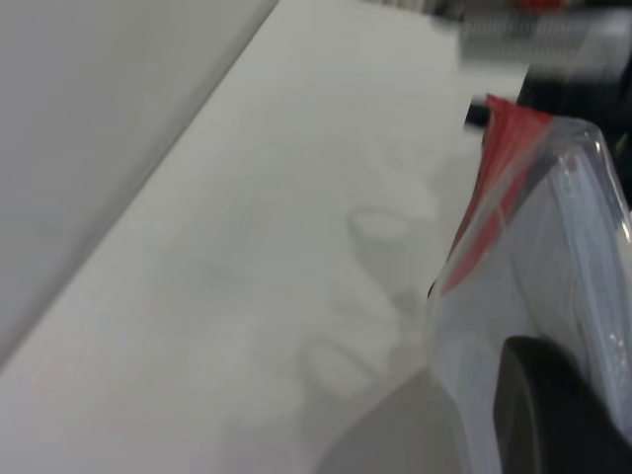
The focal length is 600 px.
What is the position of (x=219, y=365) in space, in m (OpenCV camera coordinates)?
(-0.067, 0.079, 0.391)

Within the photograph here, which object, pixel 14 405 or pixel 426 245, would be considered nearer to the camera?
pixel 14 405

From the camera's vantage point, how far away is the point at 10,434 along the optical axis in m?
0.341

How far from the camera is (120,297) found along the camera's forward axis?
415 millimetres

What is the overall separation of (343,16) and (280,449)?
562 mm

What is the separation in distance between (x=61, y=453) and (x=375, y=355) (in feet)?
0.658

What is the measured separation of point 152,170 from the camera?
503 millimetres

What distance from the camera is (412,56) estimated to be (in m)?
0.712

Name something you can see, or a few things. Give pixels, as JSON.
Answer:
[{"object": "bag", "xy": [553, 276]}, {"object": "red strip", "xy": [495, 188]}]

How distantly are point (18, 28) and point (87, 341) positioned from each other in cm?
19.2

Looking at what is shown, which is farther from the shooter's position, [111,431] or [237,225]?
[237,225]

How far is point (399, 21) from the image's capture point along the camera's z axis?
76.2 cm

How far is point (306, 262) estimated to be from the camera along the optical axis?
462mm

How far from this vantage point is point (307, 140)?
22.24 inches

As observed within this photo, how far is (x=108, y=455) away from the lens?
1.115ft

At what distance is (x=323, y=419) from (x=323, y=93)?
0.361m

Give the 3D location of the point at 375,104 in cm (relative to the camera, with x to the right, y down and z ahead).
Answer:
(5.5, -14.5, 62.6)
